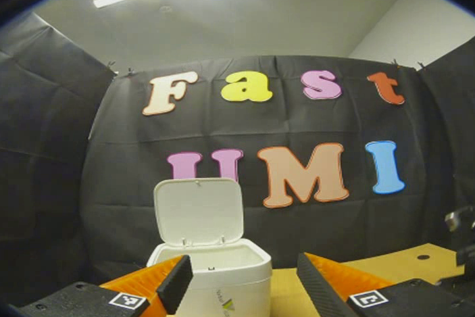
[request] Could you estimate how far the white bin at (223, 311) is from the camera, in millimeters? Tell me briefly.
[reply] From the lens, the white bin at (223, 311) is about 316 millimeters away.
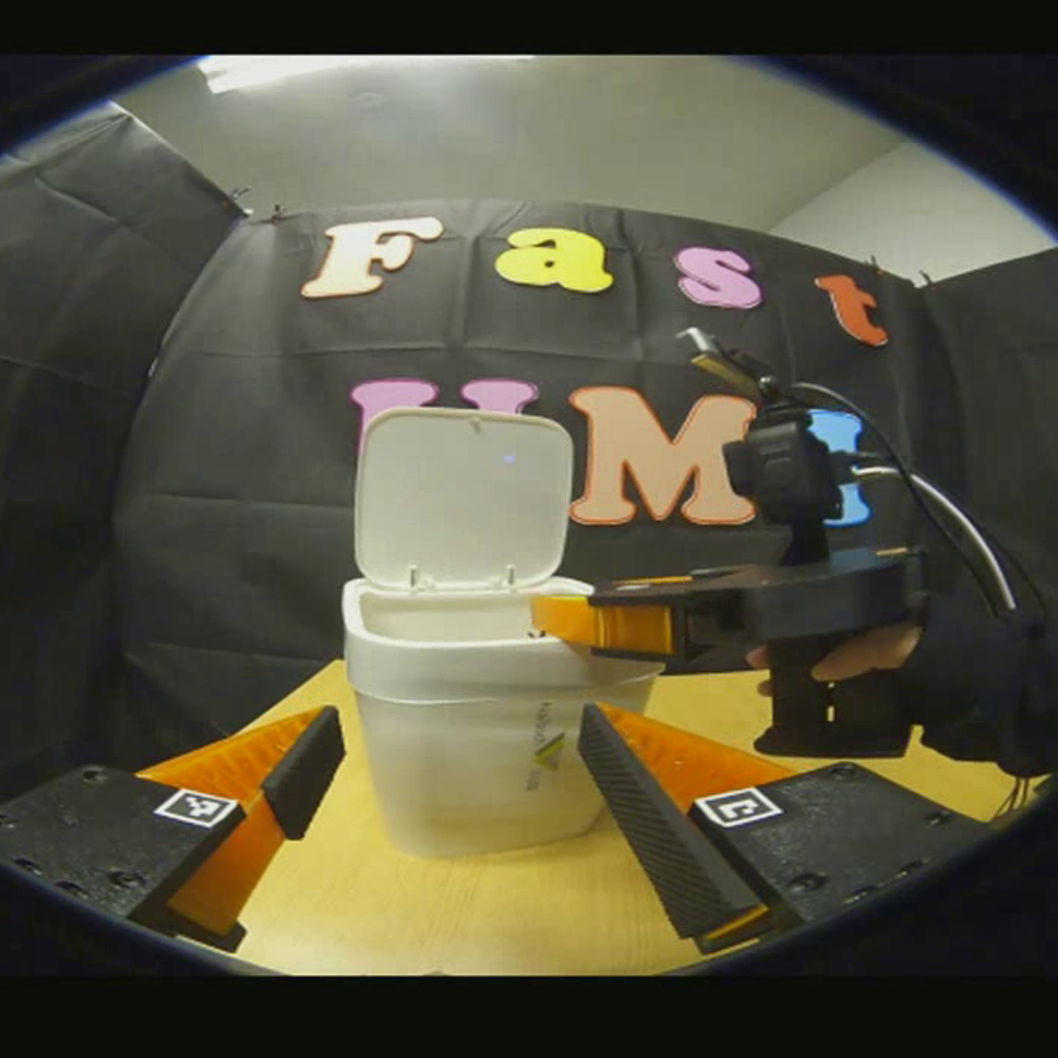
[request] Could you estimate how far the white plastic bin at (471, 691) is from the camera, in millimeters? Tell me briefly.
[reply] From the lens, the white plastic bin at (471, 691) is about 236 millimeters away.
